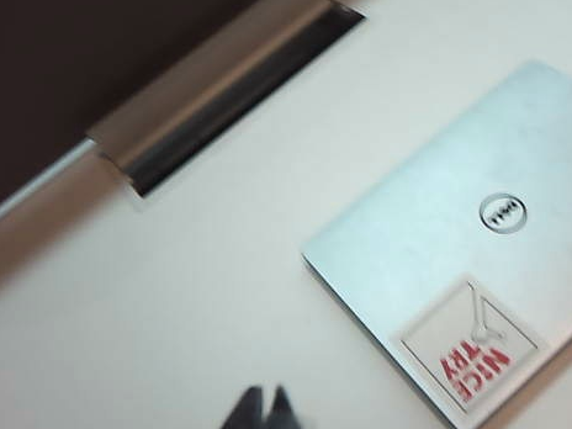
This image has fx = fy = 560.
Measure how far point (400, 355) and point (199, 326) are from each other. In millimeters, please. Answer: about 207 millimetres
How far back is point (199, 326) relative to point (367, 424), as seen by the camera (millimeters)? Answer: about 102 millimetres
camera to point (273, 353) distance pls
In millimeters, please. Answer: about 526 millimetres
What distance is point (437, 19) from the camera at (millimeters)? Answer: about 684 millimetres
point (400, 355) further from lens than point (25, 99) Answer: no
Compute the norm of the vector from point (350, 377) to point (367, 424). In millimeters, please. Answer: about 41 millimetres
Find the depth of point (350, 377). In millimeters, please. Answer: about 490 millimetres
